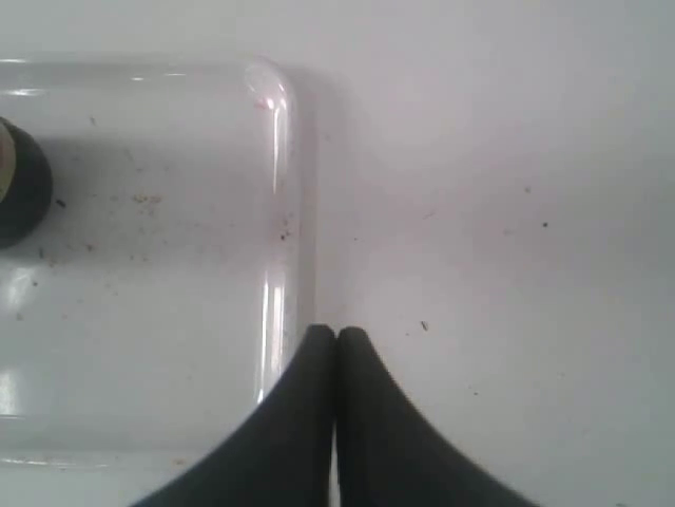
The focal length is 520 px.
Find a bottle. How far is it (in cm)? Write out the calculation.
Pixel: (26, 184)
Opposite edges: (26, 132), (26, 236)
Apparent size = 236 - 132 = 104 px
True size ~ 4.8 cm
Distance from the camera = focal length * true size / apparent size = 520 * 4.8 / 104 = 24.0 cm
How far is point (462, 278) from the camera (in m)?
0.248
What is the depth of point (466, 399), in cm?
23.7
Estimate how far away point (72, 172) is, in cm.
26.3
